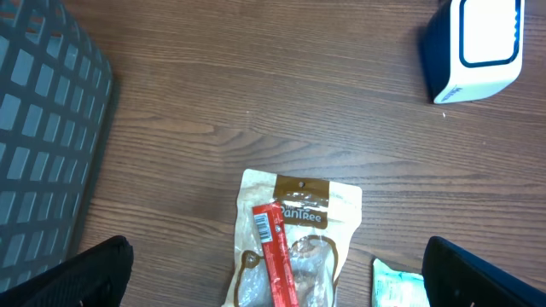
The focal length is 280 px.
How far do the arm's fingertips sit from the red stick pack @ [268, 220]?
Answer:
roughly 23.2 cm
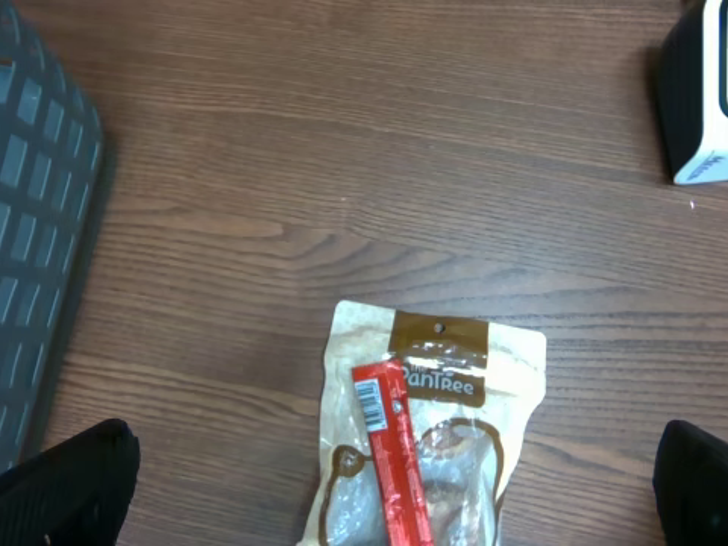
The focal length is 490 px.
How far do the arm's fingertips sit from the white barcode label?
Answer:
roughly 23.6 cm
